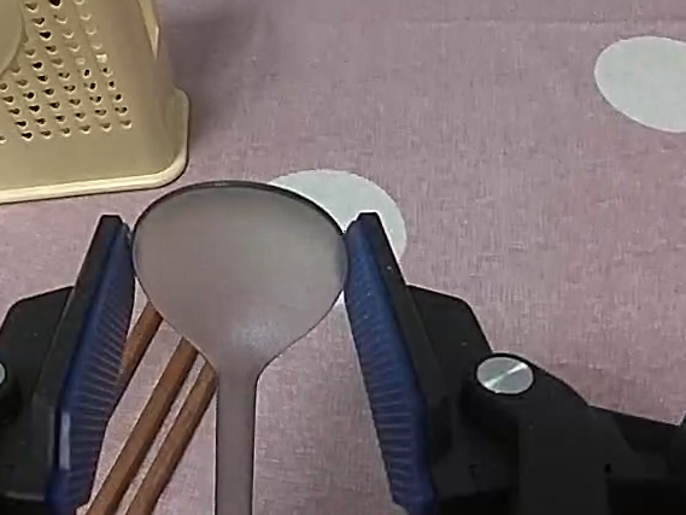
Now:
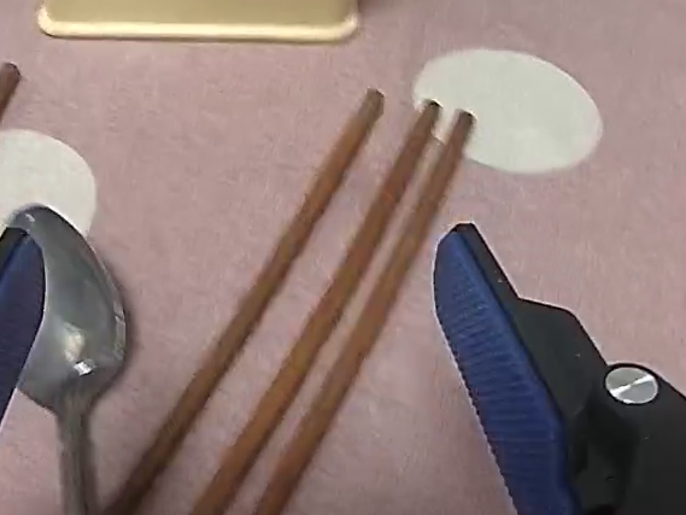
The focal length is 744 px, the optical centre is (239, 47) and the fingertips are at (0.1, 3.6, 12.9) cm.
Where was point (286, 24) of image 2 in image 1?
[116, 176]
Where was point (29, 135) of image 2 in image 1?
out of view
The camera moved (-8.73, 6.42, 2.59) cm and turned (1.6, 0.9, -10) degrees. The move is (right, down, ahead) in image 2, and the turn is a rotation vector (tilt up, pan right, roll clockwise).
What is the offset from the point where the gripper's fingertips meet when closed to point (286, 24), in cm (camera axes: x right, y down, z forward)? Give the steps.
Same point in image 1: (116, 176)
Lens distortion: small
Without the rotation = (116, 176) rotated by (-1.6, -0.9, 10) degrees = (81, 173)
Disparity in x = 81 − 286 = -205 px
Pixels from centre = 81 − 239 = -158 px
Depth = (focal length × move right − pixels from centre × move ahead) / disparity = (744 × (-8.73) − (-158) × 2.59) / (-205) = (-6495.12 − (-409.22)) / (-205) = -6085.9 / (-205) = 29.7 cm
Right of the camera = (x − centre x) × depth / focal length = (286 − 239) × 29.7 / 744 = 1.9 cm
Down from the camera = (y − centre y) × depth / focal length = (24 − 47) × 29.7 / 744 = -0.9 cm
From the fingertips = (right, down, depth) − fingertips = (1.9, -0.9, 29.7) − (0.1, 3.6, 12.9) = (1.8, -4.5, 16.8) cm
Would closing now pinch that exact spot? no
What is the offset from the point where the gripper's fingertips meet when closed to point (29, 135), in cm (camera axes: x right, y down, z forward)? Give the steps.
Same point in image 1: out of view, so can't triangulate
Depth by eye ≈ 25.4 cm
Right of the camera ≈ -7.4 cm
Down from the camera ≈ 3.1 cm
From the fingertips = (right, down, depth) − fingertips = (-7.4, 3.1, 25.4) − (0.1, 3.6, 12.9) = (-7.5, -0.5, 12.5) cm
Would closing now pinch that exact spot? no
